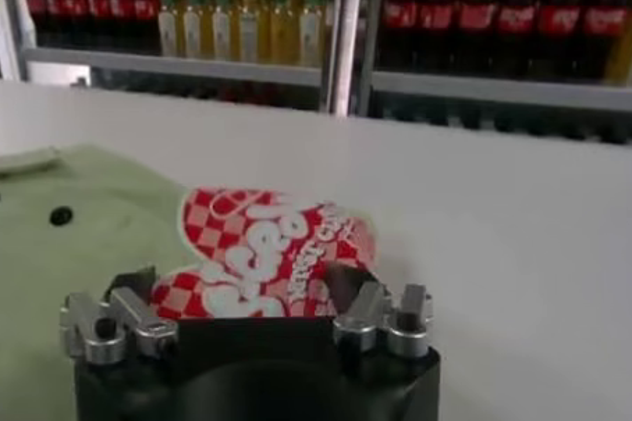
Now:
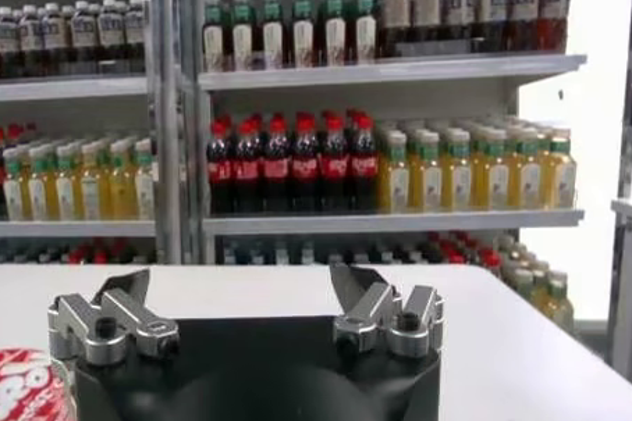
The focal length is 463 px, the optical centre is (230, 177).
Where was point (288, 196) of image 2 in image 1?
[484, 53]
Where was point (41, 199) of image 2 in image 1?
[195, 35]
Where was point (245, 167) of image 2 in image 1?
[436, 13]
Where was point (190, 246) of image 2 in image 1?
[356, 99]
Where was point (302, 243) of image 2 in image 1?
[481, 112]
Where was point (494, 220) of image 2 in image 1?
out of view
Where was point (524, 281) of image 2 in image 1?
out of view
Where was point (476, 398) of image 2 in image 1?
out of view
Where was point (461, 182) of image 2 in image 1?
out of view
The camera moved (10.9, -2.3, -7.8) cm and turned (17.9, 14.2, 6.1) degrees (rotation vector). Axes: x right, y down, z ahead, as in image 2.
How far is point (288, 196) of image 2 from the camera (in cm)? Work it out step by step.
Same point in image 1: (484, 53)
Lens distortion: small
Without the rotation = (484, 53) rotated by (-17.9, -14.2, -6.1) degrees = (338, 188)
Parallax in x = 338 - 288 = 50 px
Pixels from centre = 338 - 230 = 108 px
Depth = (focal length * move right - pixels from centre * move ahead) / parallax = (463 * 10.9 - 108 * (-7.8)) / 50 = (5046.7 - (-842.4)) / 50 = 5889.1 / 50 = 117.8 cm
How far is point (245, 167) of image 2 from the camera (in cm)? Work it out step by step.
Same point in image 1: (436, 13)
Lens distortion: small
Without the rotation = (436, 13) rotated by (-17.9, -14.2, -6.1) degrees = (293, 158)
Parallax in x = 293 - 245 = 48 px
Pixels from centre = 293 - 230 = 63 px
Depth = (focal length * move right - pixels from centre * move ahead) / parallax = (463 * 10.9 - 63 * (-7.8)) / 48 = (5046.7 - (-491.4)) / 48 = 5538.1 / 48 = 115.4 cm
